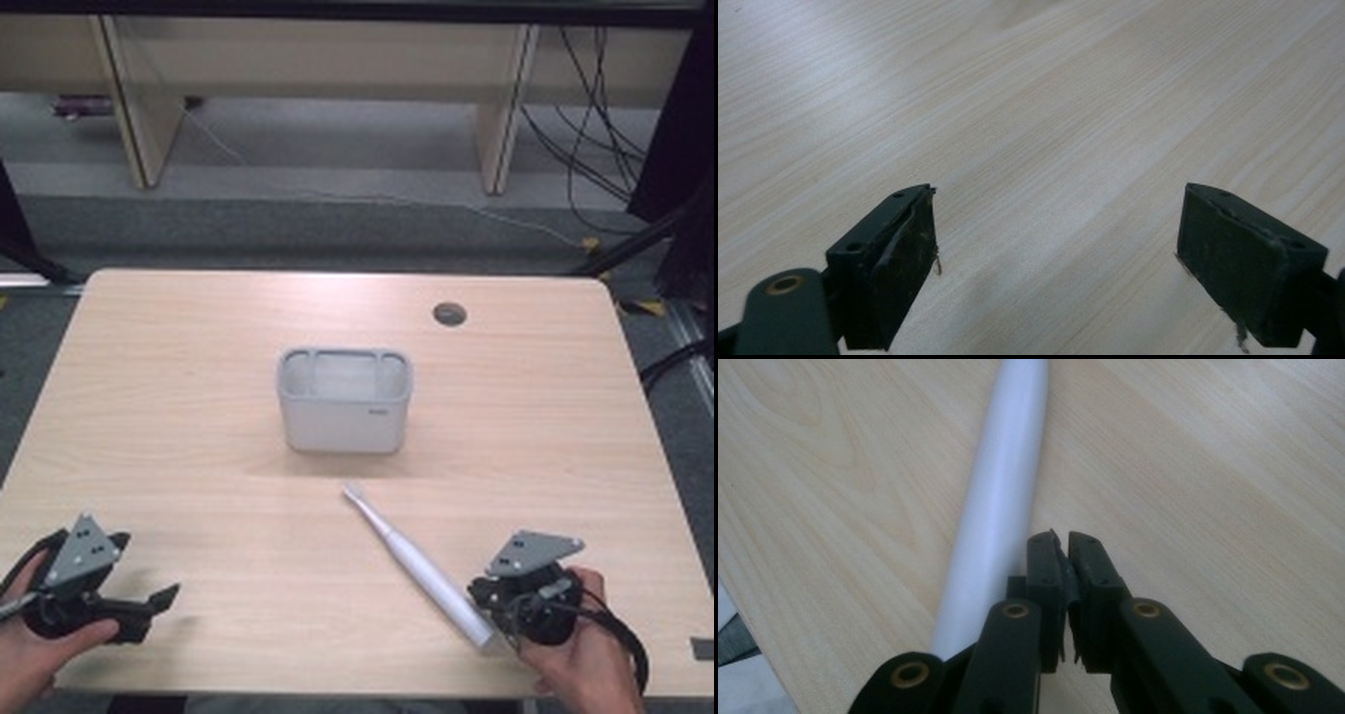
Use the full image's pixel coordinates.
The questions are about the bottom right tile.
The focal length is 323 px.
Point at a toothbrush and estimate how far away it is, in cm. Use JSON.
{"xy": [1004, 493], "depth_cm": 12.5}
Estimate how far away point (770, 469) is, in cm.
13.9
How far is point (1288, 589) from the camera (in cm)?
12.9
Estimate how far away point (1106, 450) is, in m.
0.148
